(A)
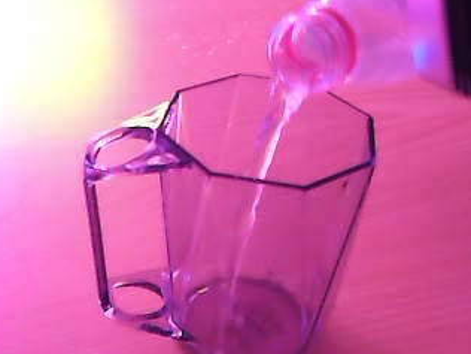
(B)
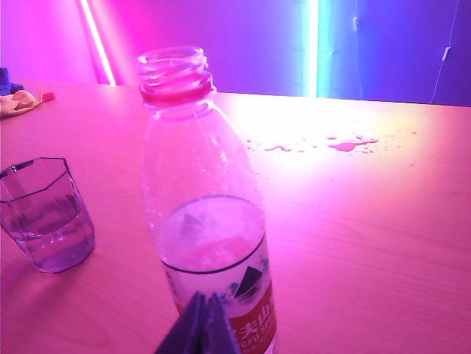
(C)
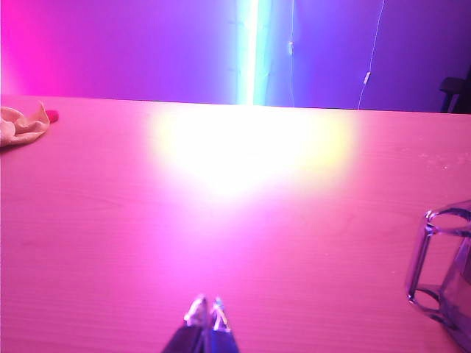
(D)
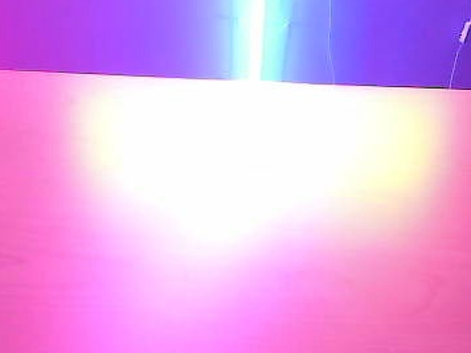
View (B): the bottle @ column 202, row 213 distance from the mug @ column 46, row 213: 8.8 inches
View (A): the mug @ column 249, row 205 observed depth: 8.8 inches
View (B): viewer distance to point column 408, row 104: 24.0 inches
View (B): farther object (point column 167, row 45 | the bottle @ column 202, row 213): point column 167, row 45
